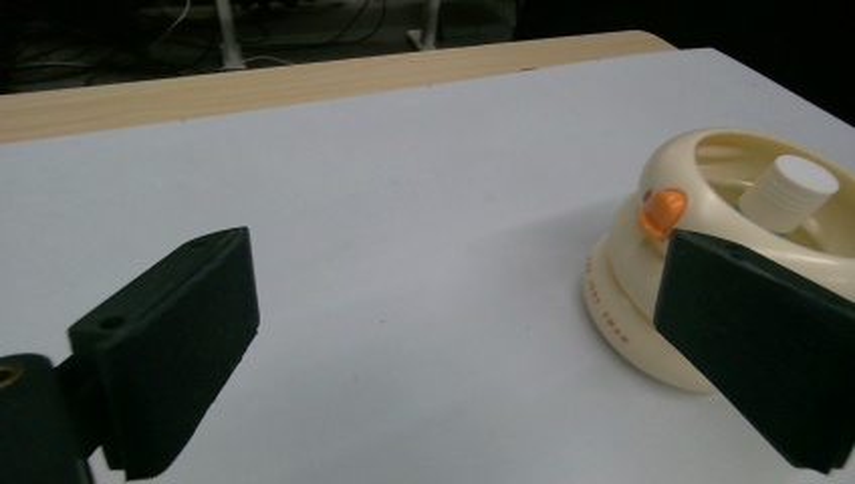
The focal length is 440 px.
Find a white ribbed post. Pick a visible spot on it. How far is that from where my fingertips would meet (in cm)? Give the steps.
Where the fingertips would meet: pixel (464, 271), depth ≈ 11.4 cm
White ribbed post: pixel (787, 192), depth ≈ 18.6 cm
Ahead = object depth - fingertip depth = 18.6 - 11.4 = 7.2 cm
Right of the fingertips ≈ 14.4 cm
Down from the fingertips ≈ -2.9 cm
Total distance = sqrt(ahead^2 + right^2 + down^2) = sqrt(7.2^2 + 14.4^2 + (-2.9)^2) = 16.4 cm
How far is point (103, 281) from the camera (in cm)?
22.1
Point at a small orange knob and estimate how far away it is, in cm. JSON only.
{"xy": [664, 212], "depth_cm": 17.5}
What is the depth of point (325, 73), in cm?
41.4
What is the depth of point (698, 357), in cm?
8.6
